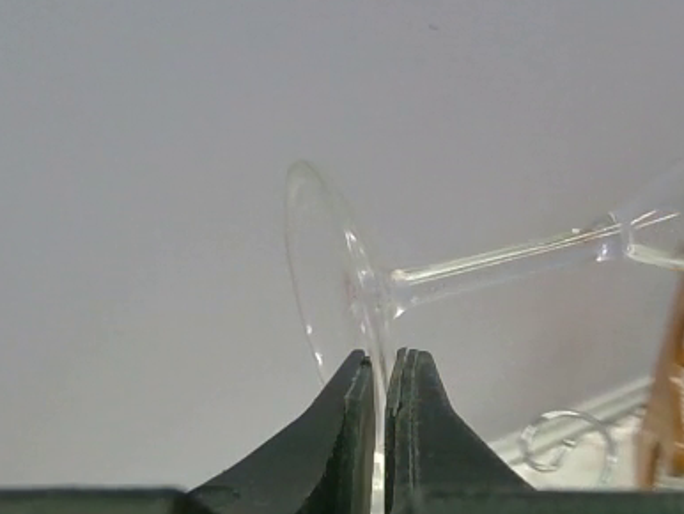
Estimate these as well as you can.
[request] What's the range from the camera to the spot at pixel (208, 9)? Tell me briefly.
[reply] About 42.1 centimeters.
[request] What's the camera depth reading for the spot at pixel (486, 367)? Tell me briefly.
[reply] 71.3 centimeters, roughly.
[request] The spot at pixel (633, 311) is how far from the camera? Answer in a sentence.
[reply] The depth is 75.0 centimeters.
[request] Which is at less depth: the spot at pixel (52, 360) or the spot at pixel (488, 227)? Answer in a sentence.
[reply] The spot at pixel (52, 360) is closer.
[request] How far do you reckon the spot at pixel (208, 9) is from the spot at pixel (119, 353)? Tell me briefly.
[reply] Approximately 26.3 centimeters.
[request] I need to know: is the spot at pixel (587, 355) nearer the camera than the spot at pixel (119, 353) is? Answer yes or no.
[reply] no
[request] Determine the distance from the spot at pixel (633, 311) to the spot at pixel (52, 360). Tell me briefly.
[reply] Approximately 58.2 centimeters.
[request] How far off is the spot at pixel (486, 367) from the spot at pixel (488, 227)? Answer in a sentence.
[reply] I get 18.0 centimeters.
